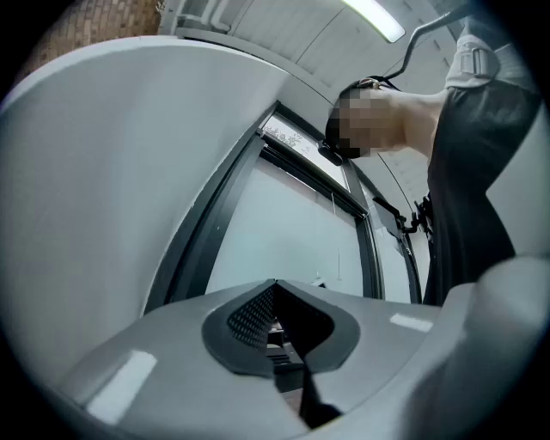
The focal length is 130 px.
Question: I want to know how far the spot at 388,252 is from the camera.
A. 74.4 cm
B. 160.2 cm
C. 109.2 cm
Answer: C

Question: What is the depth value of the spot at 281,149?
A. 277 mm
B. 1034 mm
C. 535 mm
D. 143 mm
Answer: C

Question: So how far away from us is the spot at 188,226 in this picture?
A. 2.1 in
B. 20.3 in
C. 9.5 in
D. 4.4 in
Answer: C

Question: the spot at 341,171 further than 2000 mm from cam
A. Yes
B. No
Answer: B

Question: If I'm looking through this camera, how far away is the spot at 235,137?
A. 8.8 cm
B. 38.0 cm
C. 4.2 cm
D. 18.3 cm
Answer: B

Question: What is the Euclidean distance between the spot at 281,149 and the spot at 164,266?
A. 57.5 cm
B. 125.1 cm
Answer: A

